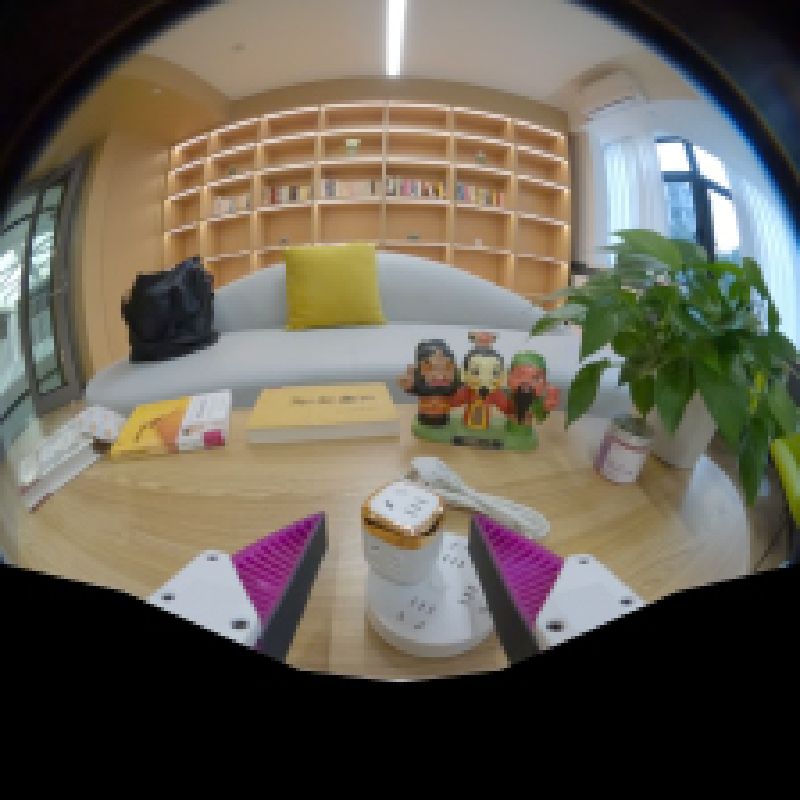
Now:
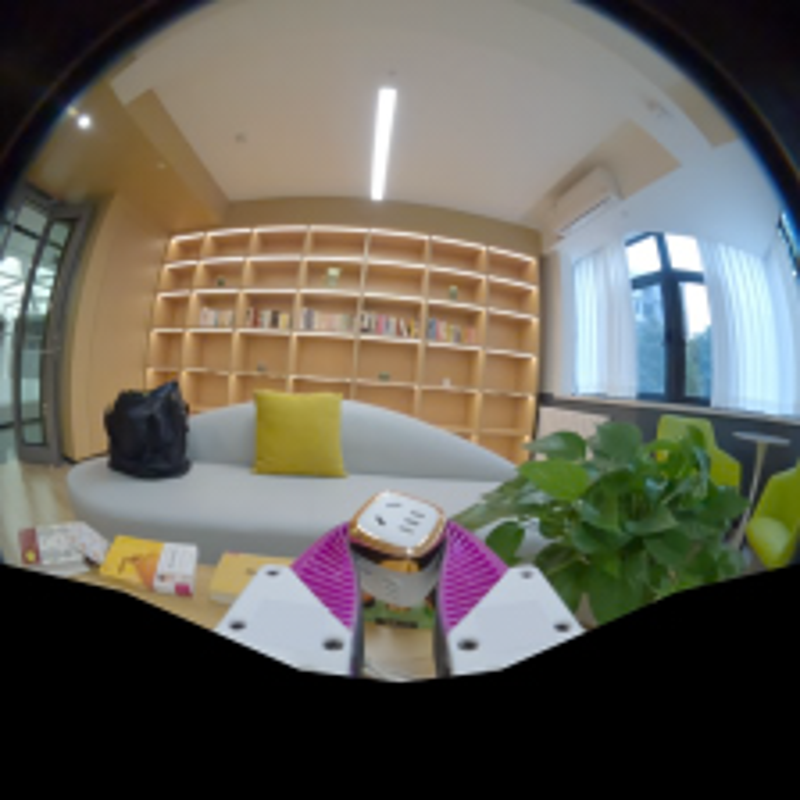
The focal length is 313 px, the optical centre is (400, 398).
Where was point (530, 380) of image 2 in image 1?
[563, 247]
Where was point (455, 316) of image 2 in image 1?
[484, 180]
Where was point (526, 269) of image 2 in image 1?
[555, 143]
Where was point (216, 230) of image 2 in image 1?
[221, 127]
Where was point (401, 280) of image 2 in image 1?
[425, 147]
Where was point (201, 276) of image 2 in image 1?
[211, 171]
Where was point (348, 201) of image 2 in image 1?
[362, 80]
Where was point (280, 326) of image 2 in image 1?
[300, 199]
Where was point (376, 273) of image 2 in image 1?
[398, 141]
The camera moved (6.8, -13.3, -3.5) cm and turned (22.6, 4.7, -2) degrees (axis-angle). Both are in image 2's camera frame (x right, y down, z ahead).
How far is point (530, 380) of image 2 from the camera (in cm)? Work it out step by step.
Match in image 1: (563, 247)
Lens distortion: too large to triangulate
Depth by eye ≈ 288.9 cm
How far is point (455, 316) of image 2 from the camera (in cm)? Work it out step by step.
Match in image 1: (484, 180)
Lens distortion: too large to triangulate
Depth by eye ≈ 293.4 cm
